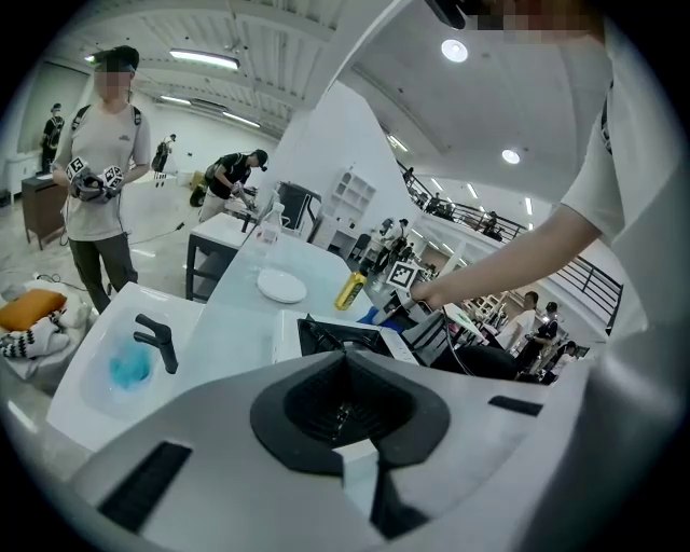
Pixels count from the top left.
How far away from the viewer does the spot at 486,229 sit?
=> Around 448.5 centimeters.
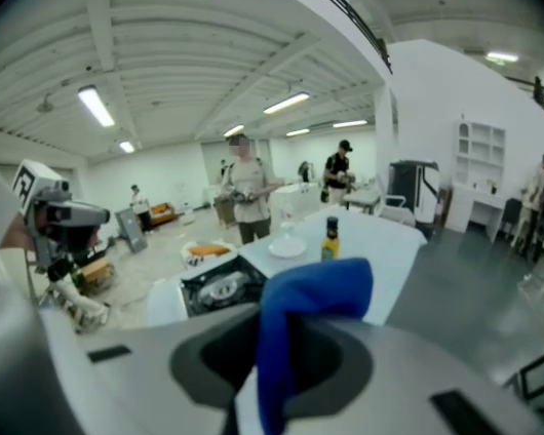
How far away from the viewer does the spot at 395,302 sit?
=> Around 32.2 centimeters.
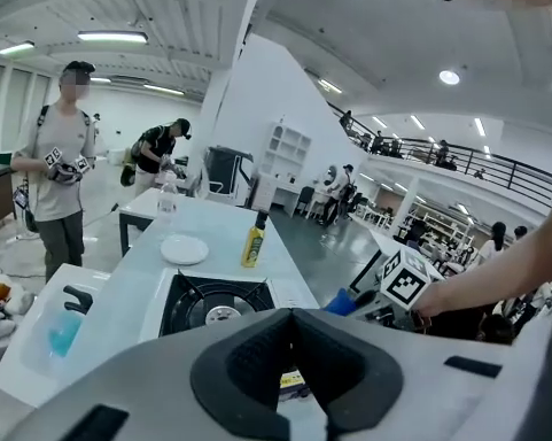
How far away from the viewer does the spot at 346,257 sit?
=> Around 295.5 centimeters.
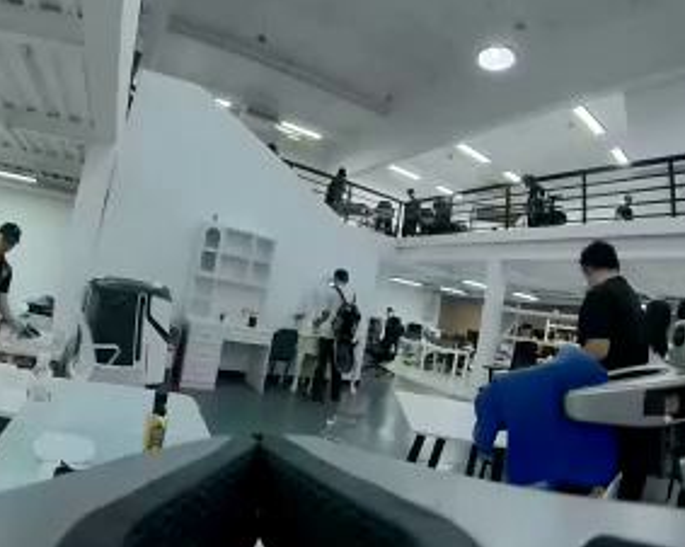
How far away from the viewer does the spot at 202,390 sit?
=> Around 358.2 centimeters.
